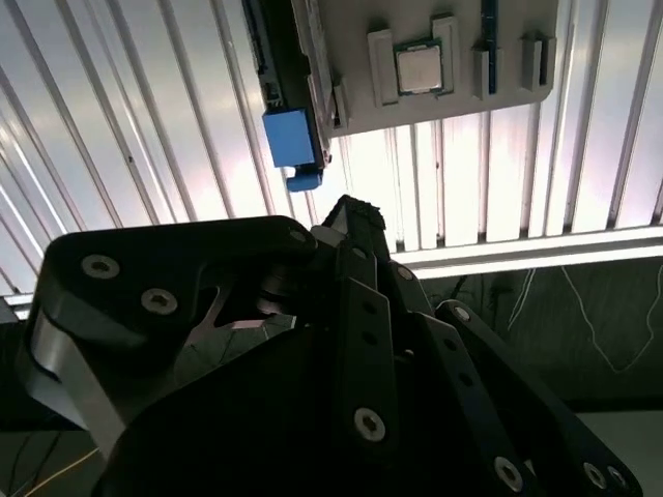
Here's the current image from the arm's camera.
the surface at <339, 36> depth: 30.7 cm.
the surface at <586, 167> depth (from camera): 36.1 cm.
depth to the surface at <341, 296>: 9.3 cm.
the surface at <339, 36>–the surface at <46, 303> distance: 29.6 cm.
range offset the surface at <306, 65> behind the surface at <46, 303>: 11.4 cm.
